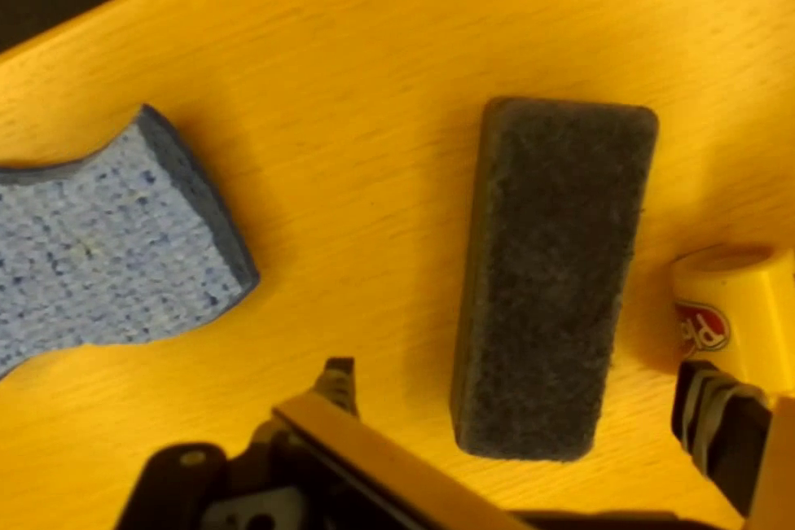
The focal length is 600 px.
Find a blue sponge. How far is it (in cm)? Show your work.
Location: (59, 260)
Opposite edges: (28, 167), (89, 343)
Size in pixels = √((89 - 28)² + (343 - 167)²) = 186 px
Physical size ≈ 6.0 cm
Distance = focal length · physical size / size in pixels = 600 · 6.0 / 186 = 19.4 cm
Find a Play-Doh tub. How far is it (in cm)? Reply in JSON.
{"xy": [739, 313], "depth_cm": 19.8}
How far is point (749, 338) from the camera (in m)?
0.198
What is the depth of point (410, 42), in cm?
19.5
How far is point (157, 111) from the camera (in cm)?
18.5
